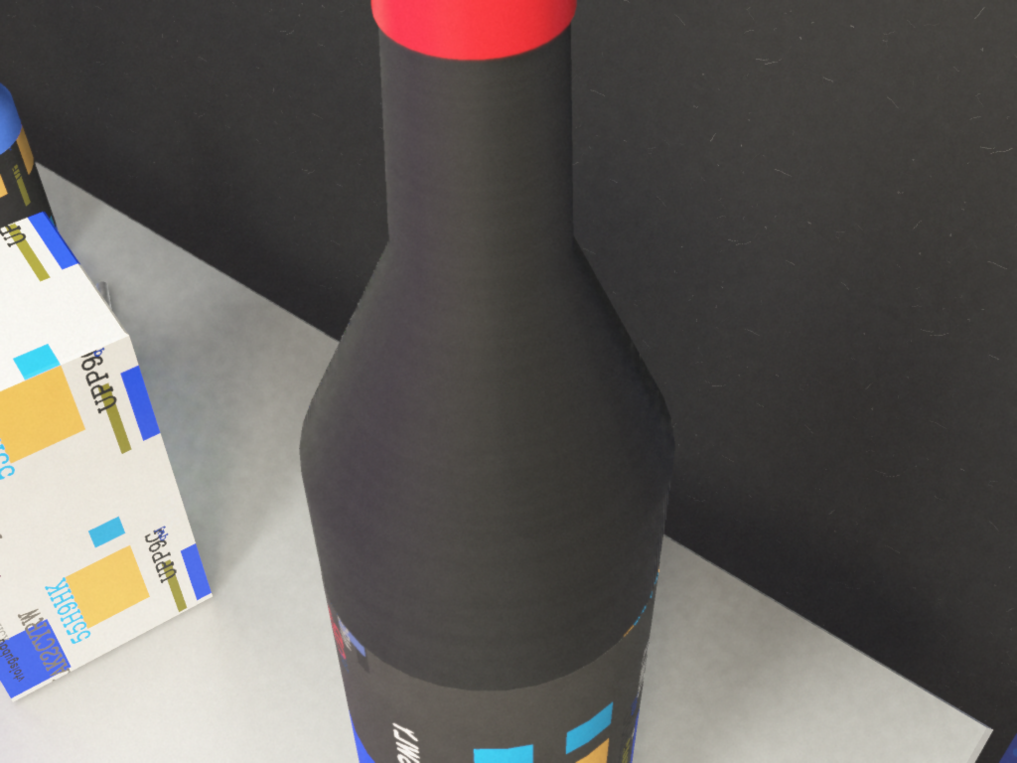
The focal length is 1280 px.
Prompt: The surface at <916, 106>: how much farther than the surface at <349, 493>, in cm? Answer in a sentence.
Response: I'd say 21.4 centimetres.

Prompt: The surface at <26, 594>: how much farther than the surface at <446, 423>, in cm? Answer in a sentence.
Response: I'd say 17.6 centimetres.

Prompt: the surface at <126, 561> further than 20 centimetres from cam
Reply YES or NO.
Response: YES

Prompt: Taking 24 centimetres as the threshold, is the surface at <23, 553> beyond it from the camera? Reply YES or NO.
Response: YES

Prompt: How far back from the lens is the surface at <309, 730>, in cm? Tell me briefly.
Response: Estimated at 41.8 centimetres.

